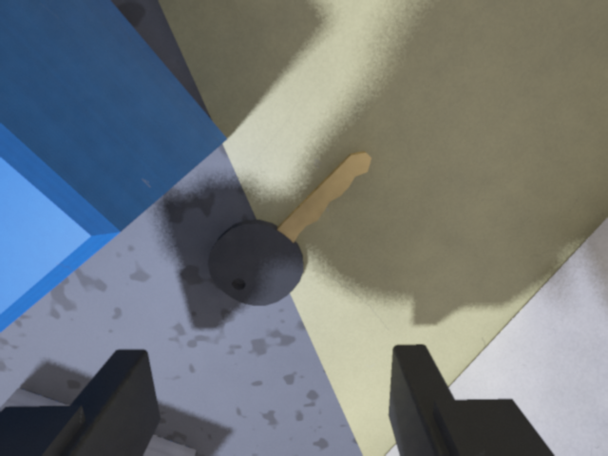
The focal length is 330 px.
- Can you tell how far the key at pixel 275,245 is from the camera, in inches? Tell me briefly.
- From where the picture was taken, the key at pixel 275,245 is about 4 in away.
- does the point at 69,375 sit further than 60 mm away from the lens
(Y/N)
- Y.
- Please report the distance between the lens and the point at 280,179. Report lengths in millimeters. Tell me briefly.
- In camera coordinates, the point at 280,179 has a depth of 87 mm.
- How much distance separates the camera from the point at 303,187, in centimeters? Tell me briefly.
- The depth of the point at 303,187 is 9 cm.
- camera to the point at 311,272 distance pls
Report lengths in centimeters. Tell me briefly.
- The range from the camera to the point at 311,272 is 10 cm.
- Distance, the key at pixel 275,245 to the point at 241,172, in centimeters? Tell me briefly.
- The key at pixel 275,245 and the point at 241,172 are 2 cm apart.
